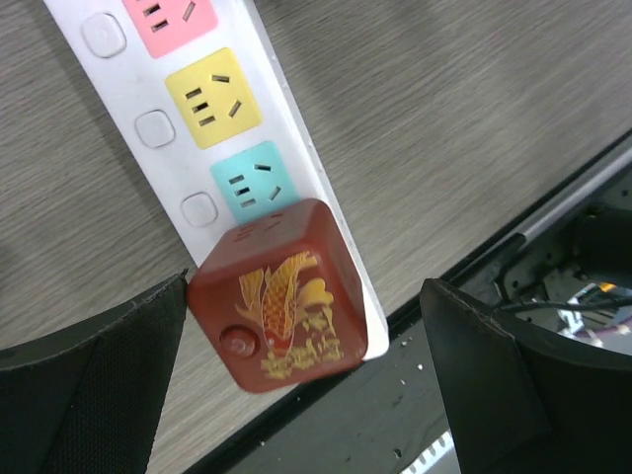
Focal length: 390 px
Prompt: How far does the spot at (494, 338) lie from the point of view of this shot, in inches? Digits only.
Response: 3.7

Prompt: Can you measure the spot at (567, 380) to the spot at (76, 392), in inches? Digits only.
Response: 3.7

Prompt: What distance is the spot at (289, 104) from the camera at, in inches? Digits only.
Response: 7.0

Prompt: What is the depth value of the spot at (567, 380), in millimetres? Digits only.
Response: 68

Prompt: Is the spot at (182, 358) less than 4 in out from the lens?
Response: No.

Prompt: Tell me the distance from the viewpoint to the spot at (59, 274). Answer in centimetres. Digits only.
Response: 20.1

